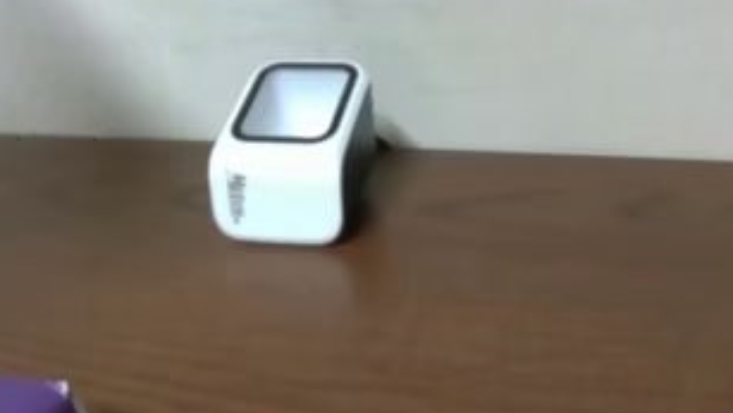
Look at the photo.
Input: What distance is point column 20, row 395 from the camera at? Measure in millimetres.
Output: 314 millimetres
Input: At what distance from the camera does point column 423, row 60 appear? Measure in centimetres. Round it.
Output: 60 centimetres
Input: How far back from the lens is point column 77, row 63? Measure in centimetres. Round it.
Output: 70 centimetres
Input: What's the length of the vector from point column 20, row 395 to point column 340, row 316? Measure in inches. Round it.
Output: 7 inches
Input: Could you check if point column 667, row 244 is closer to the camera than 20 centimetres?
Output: Nope
